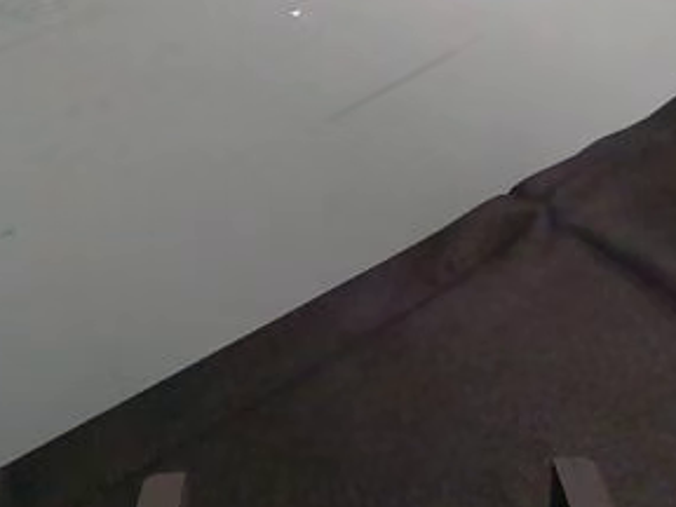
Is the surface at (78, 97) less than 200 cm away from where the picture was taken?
Yes.
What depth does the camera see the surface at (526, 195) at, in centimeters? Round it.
Around 44 cm.
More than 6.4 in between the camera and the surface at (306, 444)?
Yes.
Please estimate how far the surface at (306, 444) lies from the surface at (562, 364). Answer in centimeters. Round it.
Around 10 cm.
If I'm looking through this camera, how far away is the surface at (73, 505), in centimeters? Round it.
Around 38 cm.
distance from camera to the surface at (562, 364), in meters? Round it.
Around 0.34 m.
